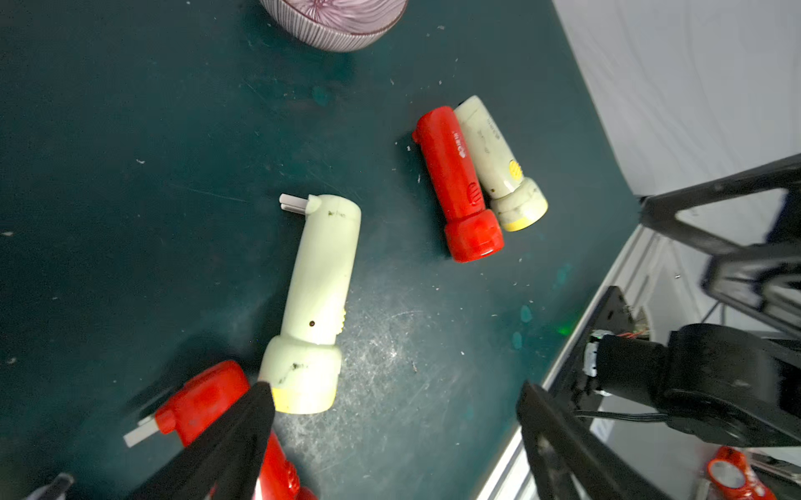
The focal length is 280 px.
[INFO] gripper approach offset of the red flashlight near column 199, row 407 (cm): 2.7
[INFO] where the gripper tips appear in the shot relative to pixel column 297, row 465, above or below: above
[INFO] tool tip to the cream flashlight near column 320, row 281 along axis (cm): 8.1
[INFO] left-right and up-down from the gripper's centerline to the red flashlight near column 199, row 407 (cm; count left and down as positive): (9.8, 4.4)
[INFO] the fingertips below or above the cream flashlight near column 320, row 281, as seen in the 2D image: below
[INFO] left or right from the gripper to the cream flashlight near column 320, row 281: left
